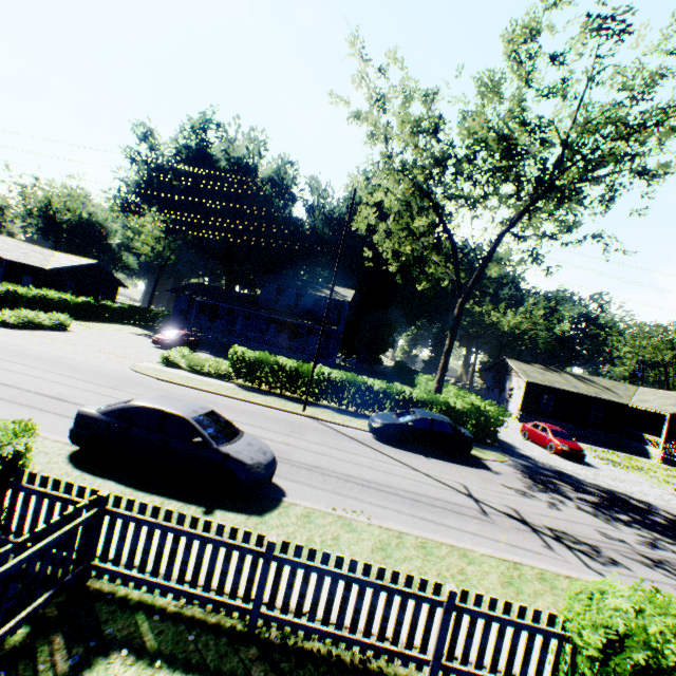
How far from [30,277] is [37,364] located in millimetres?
30035

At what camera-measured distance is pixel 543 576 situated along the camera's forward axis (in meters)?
7.51

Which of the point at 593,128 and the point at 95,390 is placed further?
the point at 593,128

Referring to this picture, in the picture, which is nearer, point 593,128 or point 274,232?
point 593,128

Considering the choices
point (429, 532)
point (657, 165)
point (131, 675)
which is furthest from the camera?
point (657, 165)

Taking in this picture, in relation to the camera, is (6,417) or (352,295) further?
(352,295)

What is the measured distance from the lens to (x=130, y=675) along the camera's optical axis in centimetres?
379

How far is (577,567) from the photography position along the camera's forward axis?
8.45m

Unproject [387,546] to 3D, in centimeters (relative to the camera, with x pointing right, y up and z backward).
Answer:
(105, -447, -724)

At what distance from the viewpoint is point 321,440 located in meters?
13.8

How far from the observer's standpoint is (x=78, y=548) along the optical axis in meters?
4.61

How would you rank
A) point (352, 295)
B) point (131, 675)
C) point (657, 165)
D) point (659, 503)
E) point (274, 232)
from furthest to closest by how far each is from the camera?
1. point (274, 232)
2. point (352, 295)
3. point (657, 165)
4. point (659, 503)
5. point (131, 675)

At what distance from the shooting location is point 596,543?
33.2 feet

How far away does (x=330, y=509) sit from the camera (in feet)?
27.0

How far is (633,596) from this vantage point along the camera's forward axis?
15.2 ft

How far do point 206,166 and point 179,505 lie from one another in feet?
168

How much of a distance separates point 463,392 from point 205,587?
84.3ft

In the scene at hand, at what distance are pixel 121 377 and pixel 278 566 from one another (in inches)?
593

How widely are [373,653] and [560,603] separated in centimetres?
452

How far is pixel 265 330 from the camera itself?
40406mm

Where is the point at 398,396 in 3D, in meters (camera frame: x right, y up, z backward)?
(3.68, -3.55, -20.48)

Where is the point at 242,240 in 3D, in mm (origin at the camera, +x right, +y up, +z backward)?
(-15272, 15609, -54000)

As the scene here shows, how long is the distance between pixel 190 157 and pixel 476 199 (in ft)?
151
